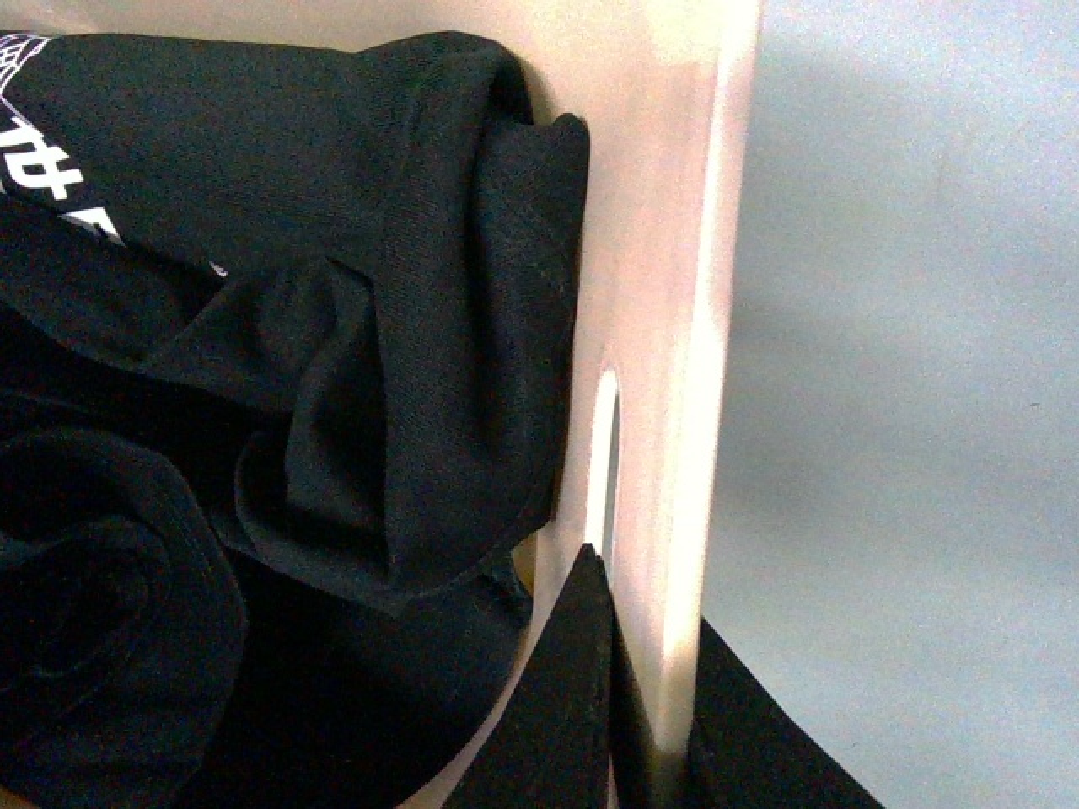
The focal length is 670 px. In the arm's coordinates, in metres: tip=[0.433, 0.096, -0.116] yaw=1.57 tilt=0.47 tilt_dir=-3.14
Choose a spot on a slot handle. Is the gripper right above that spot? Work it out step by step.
Slot handle: pixel (604, 439)
Spot straight below the gripper: (576, 506)
Offset right in the image ≈ 0.003 m
Offset up in the image ≈ 0.018 m
Image right, in the arm's axes = (cos(yaw), sin(yaw)) = (cos(1.57), sin(1.57)) = (0.001, 1.000)
Image up, in the arm's axes = (-sin(yaw), cos(yaw)) = (-1.000, 0.001)
Move = offset right × image right + offset up × image up = 0.003 × (0.001, 1.000) + 0.018 × (-1.000, 0.001) = (-0.018, 0.003) m
New position = tip + move = (0.433, 0.096) + (-0.018, 0.003) = (0.415, 0.099) m
Length of the move = √((-0.018)² + 0.003²) = 0.018 m
Lined up (within 0.02 m)? 0.018 < 0.02, so yes
